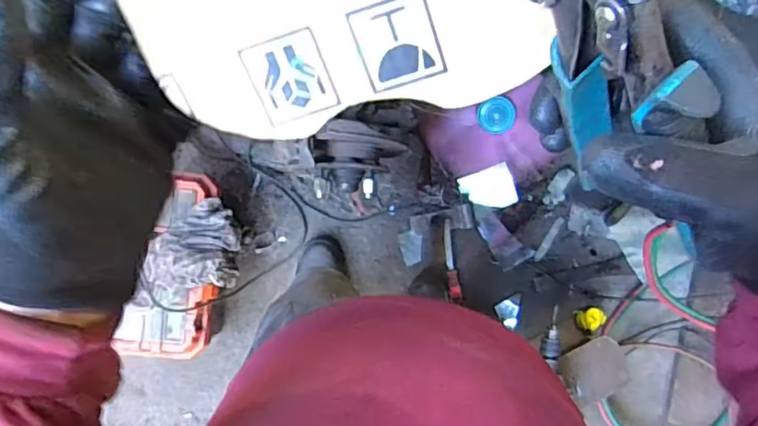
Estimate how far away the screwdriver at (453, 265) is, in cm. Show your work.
Edge pixels: (446, 216), (458, 304)
Physical span parallel to the image plane ≈ 22.0 cm
Apparent span = √((458 − 446)² + (304 − 216)²) = 89 px
Focal length ≈ 570 px
Distance = focal length × physical span / apparent span = 570 × 22.0 / 89 = 140.9 cm
